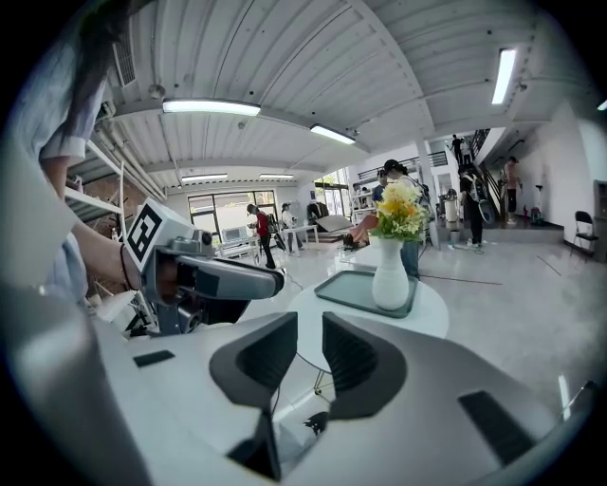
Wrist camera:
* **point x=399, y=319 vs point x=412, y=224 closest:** point x=412, y=224
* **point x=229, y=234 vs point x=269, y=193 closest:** point x=229, y=234
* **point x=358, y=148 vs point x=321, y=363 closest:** point x=321, y=363
